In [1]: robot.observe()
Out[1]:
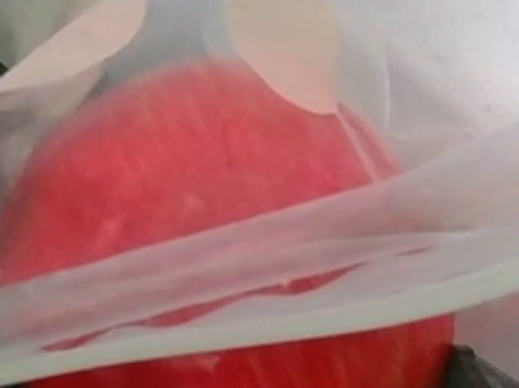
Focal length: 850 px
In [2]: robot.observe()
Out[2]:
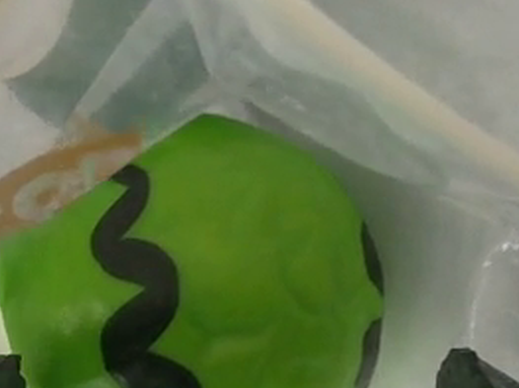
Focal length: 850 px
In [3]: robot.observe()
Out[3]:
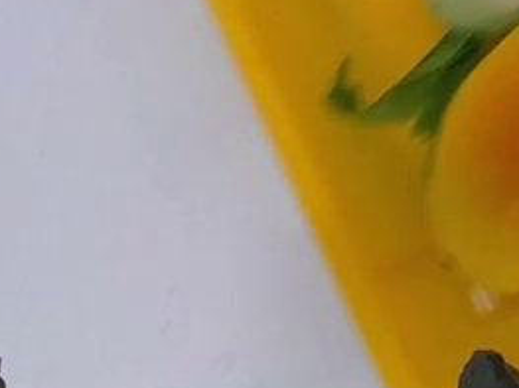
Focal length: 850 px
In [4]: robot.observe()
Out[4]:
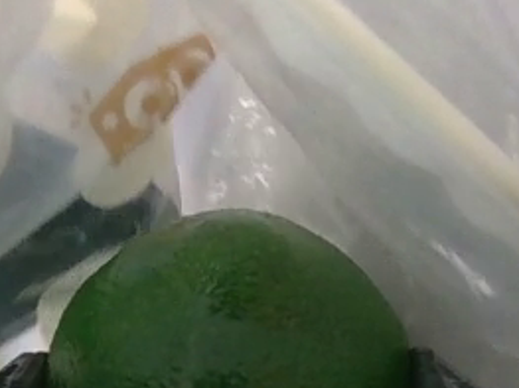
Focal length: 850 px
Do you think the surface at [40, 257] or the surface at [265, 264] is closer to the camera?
Closer: the surface at [265, 264]

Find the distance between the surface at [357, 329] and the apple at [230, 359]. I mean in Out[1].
That's roughly 1.8 centimeters.

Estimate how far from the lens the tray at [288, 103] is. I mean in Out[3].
Roughly 26.3 centimeters.

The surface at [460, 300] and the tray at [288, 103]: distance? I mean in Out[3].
I get 8.1 centimeters.

